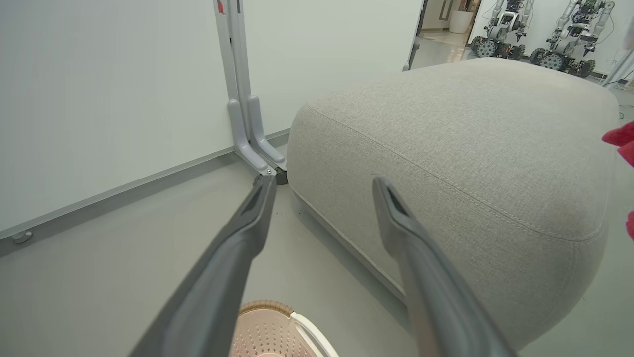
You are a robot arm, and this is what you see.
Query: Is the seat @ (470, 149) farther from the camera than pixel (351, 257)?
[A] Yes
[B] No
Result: B
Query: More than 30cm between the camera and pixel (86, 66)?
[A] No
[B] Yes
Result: B
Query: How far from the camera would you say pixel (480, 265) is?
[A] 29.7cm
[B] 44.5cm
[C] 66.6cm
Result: A
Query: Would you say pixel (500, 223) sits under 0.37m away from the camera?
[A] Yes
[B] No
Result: A
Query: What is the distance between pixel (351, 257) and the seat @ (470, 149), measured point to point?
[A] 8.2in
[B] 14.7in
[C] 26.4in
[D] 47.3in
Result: B
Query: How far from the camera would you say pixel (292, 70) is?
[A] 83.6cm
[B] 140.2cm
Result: A
